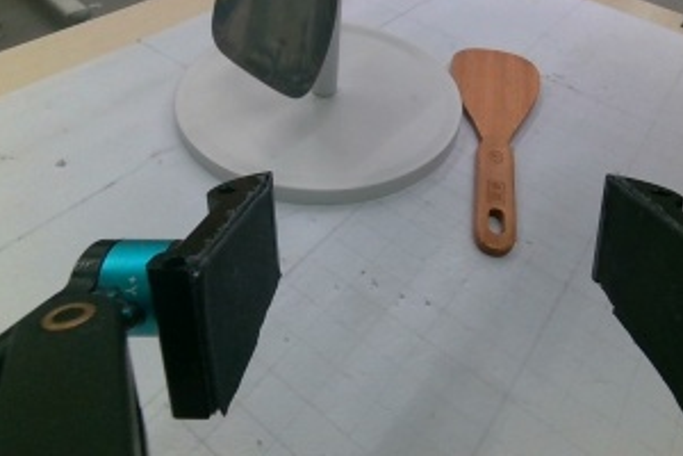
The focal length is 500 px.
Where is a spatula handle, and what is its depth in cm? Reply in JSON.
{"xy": [495, 208], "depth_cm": 30.5}
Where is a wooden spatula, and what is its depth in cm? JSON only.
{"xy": [497, 78], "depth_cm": 40.9}
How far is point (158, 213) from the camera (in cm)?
28.7
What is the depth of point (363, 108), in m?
0.359
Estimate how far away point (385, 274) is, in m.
0.273
